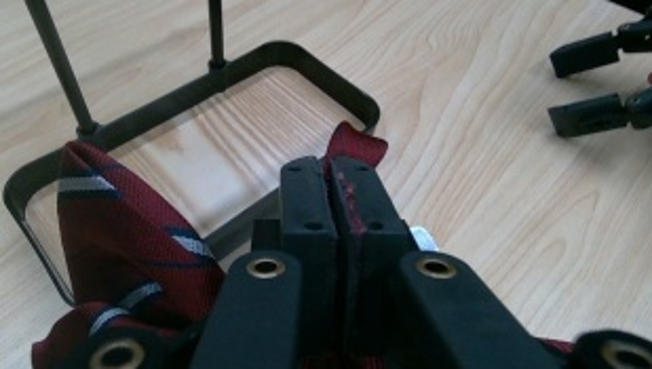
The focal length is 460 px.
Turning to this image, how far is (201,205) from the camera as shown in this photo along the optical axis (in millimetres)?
249

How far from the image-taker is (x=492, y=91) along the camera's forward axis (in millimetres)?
346

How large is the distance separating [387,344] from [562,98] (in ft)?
1.065

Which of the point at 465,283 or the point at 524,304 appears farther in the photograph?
the point at 524,304

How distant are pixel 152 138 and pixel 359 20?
20.5 centimetres

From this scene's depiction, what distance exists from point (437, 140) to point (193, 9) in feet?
0.734

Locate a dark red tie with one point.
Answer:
[123, 254]

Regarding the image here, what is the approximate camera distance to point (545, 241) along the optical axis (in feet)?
0.899

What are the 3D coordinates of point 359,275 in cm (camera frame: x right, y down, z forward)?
(0.6, 1.6, 8.3)

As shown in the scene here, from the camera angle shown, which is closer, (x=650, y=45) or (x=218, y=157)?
(x=218, y=157)

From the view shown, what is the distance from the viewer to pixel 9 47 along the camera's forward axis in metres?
0.315

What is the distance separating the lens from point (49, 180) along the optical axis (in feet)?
0.784

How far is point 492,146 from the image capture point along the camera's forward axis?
1.029 feet

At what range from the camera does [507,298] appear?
0.250 meters

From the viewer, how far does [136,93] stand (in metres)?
0.304

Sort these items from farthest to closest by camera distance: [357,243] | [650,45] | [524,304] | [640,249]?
1. [650,45]
2. [640,249]
3. [524,304]
4. [357,243]

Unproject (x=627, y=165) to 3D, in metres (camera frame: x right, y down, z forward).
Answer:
(0.195, -0.013, 0.318)
